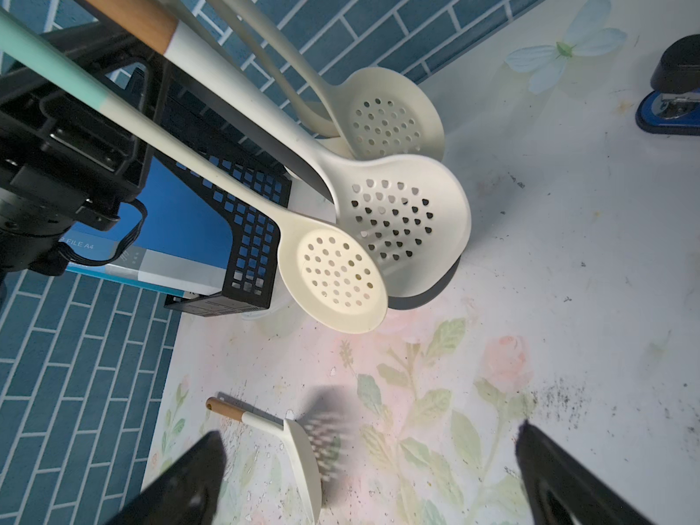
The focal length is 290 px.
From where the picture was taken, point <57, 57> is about 13.4 centimetres away.
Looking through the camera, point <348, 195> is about 22.5 centimetres away.
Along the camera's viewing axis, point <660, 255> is 22.4 centimetres out.
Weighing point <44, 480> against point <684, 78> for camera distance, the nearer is point <684, 78>.
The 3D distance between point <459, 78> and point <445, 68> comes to 3.9 centimetres.
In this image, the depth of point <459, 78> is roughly 42.3 centimetres.
